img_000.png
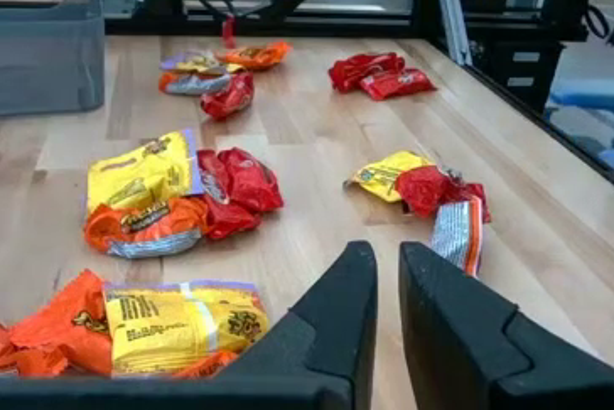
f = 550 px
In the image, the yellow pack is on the left.
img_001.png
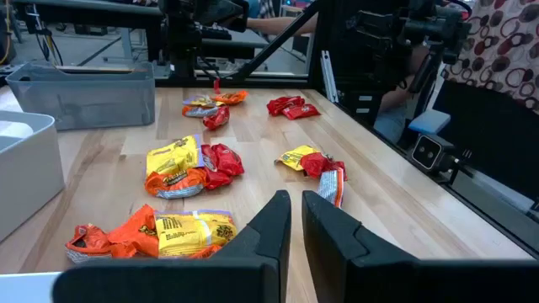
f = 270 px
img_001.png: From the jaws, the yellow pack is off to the left as seen in the photo.
